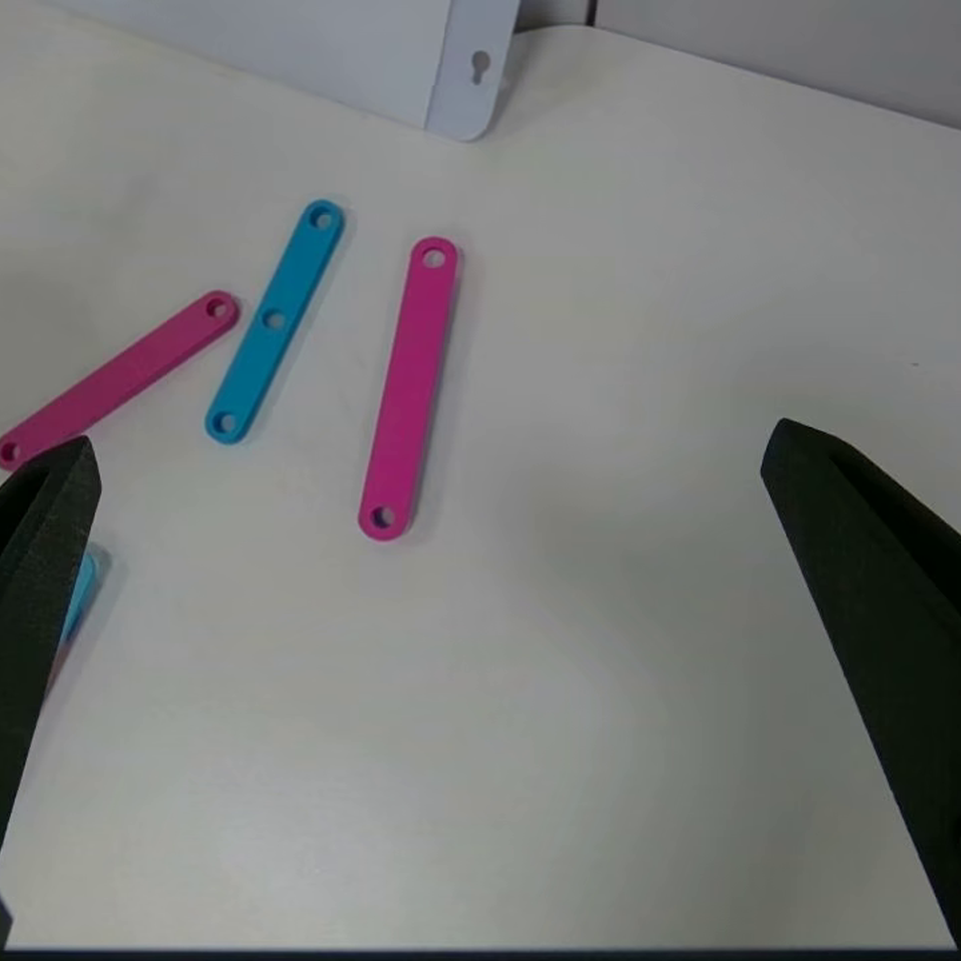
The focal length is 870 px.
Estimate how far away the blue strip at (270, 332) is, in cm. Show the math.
Physical size ≈ 12.0 cm
Endpoints: (219, 442), (331, 201)
Size in the image = √((331 - 219)² + (442 - 201)²) = 266 px
Depth = focal length · physical size / size in the image = 870 · 12.0 / 266 = 39.2 cm
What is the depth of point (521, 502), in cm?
35.6
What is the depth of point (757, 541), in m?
0.338
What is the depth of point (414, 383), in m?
0.362
